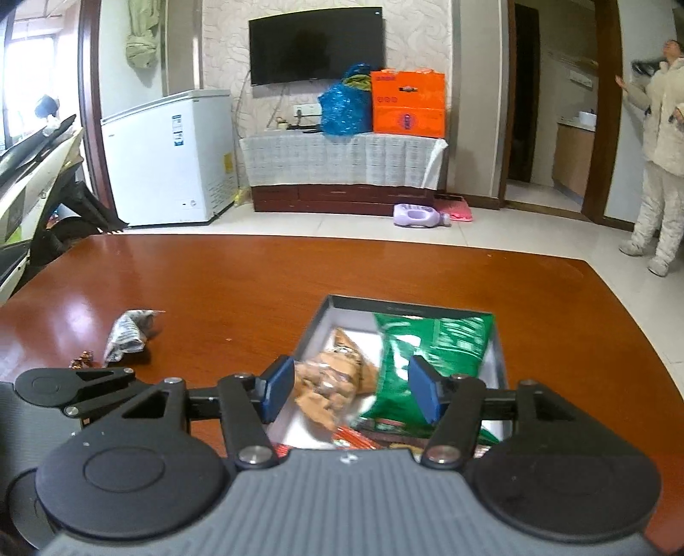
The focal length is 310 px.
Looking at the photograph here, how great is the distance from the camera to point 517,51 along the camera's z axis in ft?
7.899

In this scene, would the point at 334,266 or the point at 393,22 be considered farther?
the point at 393,22

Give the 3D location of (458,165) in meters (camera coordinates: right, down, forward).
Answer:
(0.836, -0.878, 2.130)

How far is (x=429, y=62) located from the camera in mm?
1775

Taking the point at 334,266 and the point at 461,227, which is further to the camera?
the point at 461,227

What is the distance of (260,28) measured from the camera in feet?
5.680

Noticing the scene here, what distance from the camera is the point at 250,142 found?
186.3 centimetres

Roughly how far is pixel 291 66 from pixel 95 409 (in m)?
2.425

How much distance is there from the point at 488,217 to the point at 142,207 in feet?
8.333

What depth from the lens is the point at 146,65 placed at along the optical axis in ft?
6.109

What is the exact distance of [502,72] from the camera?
1.675 metres

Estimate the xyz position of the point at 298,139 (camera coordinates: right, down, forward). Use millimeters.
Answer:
(-283, -896, 1811)

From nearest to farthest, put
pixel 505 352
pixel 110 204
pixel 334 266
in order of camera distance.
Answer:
pixel 505 352, pixel 334 266, pixel 110 204

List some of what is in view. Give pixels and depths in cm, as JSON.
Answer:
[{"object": "grey tray", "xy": [314, 332], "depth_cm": 31.6}, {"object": "white freezer", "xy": [167, 158], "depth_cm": 177.7}, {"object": "TV stand", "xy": [342, 171], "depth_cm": 189.4}, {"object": "green bag", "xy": [432, 347], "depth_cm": 23.0}, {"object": "crumpled silver wrapper", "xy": [126, 334], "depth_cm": 29.5}]

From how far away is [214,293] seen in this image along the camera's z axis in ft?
1.394

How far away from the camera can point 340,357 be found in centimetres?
26.8

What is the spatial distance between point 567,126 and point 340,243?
365.0 cm

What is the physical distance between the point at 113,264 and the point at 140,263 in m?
0.077
